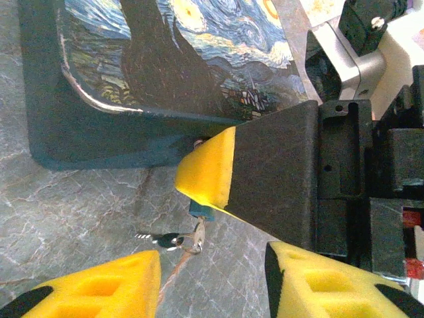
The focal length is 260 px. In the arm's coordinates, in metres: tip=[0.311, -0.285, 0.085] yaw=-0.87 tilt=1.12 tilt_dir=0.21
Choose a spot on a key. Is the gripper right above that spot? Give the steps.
Key: pixel (162, 239)
Spot straight below the gripper: (122, 268)
Gap right in the image ≈ 0.021 m
Gap up in the image ≈ 0.017 m
Image right, in the arm's axes = (cos(yaw), sin(yaw)) = (cos(-0.87), sin(-0.87)) = (0.645, -0.764)
Image up, in the arm's axes = (-sin(yaw), cos(yaw)) = (0.764, 0.645)
Move = gap right · image right + gap up · image up = 0.021 · (0.645, -0.764) + 0.017 · (0.764, 0.645) = (0.027, -0.005) m
New position = tip + move = (0.311, -0.285) + (0.027, -0.005) = (0.338, -0.290) m
Distance to move = √(0.027² + (-0.005)²) = 0.027 m
Lined up (within 0.02 m)? 0.027 ≥ 0.02, so no
